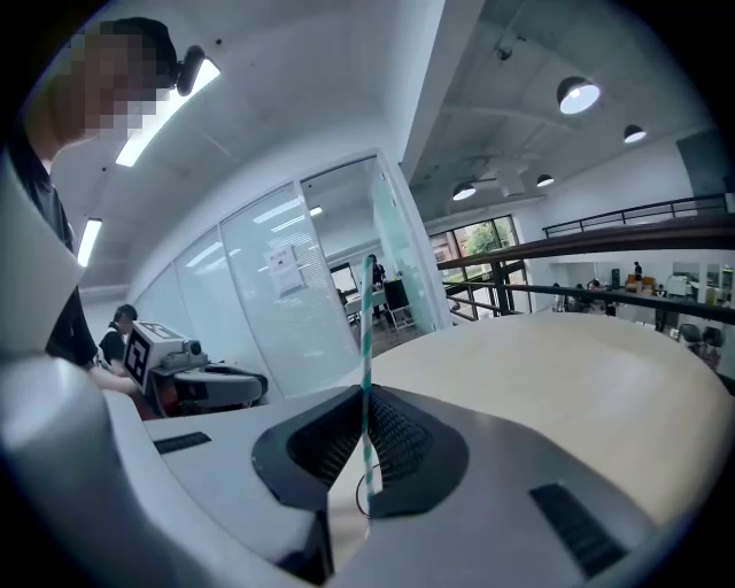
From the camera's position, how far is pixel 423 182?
3930 mm

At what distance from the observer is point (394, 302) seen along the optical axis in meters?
2.99

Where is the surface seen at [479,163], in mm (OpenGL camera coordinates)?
(3042, 3656, -3559)

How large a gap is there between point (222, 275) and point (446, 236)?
5804mm

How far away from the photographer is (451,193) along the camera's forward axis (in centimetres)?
398.2

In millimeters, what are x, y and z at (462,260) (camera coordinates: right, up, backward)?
(816, 322, -1380)

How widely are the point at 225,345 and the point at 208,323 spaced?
38.7 centimetres

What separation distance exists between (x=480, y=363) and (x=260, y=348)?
2.18 m

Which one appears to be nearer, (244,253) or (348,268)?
(244,253)

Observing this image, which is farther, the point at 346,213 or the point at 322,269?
the point at 346,213

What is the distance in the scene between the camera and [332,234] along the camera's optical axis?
4.21 metres

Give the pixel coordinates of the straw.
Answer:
[365, 334]

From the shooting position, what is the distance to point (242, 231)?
166.8cm

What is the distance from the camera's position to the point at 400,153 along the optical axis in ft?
4.88

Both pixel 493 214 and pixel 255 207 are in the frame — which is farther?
pixel 493 214

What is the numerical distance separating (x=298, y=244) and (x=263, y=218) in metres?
0.53

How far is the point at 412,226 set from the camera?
163.6cm

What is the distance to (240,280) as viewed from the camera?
1.74 metres
